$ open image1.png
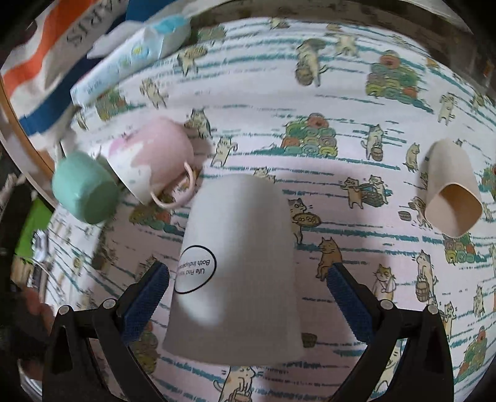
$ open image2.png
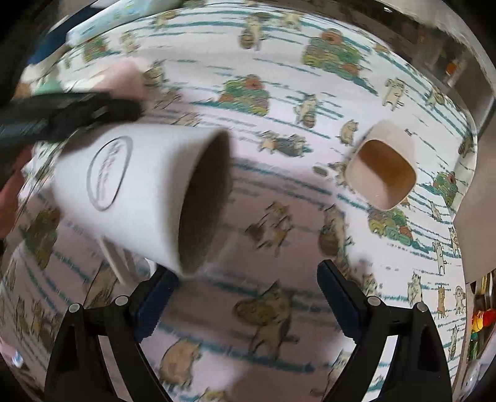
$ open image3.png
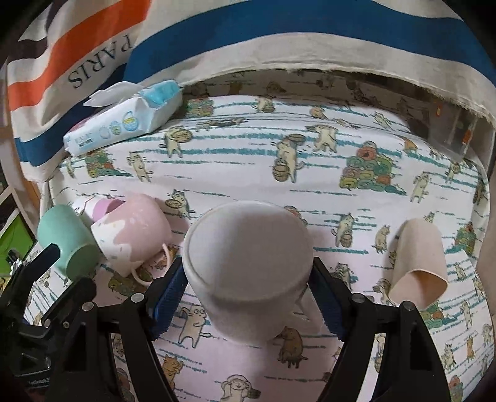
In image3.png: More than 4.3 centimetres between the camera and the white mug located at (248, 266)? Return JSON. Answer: {"answer": true}
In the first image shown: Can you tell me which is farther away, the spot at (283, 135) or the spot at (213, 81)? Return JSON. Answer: {"answer": "spot at (283, 135)"}
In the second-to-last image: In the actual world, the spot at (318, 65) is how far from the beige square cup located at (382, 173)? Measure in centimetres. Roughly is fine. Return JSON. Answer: {"answer_cm": 16}
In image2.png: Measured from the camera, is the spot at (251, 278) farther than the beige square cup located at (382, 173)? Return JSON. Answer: {"answer": false}
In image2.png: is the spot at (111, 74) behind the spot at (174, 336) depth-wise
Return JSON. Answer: {"answer": true}
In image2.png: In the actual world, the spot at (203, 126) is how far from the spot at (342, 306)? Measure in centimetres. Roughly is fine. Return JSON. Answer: {"answer_cm": 23}
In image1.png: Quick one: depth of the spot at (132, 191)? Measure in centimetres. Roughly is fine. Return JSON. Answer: {"answer_cm": 18}
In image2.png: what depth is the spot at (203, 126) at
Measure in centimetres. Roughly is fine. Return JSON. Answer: {"answer_cm": 21}
